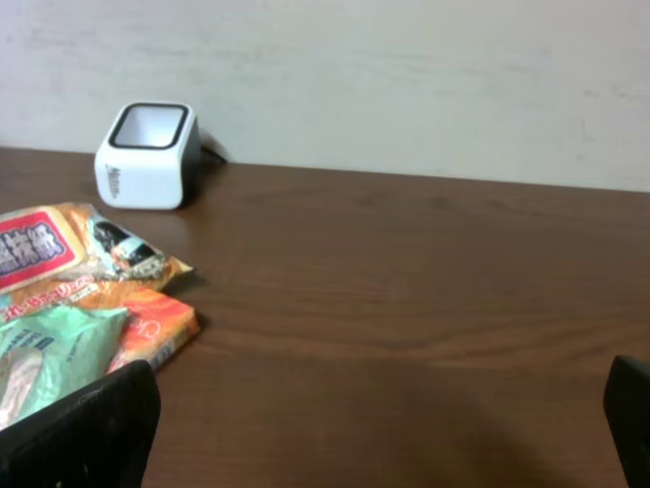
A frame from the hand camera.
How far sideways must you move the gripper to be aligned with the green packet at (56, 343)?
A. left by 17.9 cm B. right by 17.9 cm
A
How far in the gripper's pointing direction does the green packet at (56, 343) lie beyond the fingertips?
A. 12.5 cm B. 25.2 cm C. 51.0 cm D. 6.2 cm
A
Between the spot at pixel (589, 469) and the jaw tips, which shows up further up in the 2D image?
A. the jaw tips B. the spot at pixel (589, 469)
A
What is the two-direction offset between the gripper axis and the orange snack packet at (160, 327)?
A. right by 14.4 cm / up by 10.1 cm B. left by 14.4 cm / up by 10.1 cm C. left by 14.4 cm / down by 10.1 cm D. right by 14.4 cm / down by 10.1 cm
C
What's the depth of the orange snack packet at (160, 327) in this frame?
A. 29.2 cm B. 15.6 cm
A
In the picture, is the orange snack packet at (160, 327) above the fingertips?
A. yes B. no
A
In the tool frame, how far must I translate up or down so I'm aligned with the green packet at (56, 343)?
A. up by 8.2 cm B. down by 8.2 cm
B
